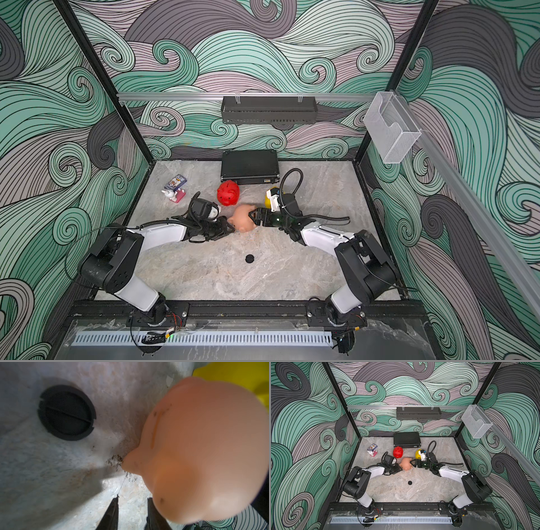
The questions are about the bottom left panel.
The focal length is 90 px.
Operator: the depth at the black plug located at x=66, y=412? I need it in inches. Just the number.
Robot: 2.7
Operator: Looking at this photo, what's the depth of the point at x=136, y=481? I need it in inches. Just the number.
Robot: 5.4
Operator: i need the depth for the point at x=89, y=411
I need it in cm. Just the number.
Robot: 7.8
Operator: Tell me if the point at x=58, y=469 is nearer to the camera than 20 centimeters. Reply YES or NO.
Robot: YES
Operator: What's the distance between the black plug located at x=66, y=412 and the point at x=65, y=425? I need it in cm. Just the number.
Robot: 0.8
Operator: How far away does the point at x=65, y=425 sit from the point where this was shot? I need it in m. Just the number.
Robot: 0.070
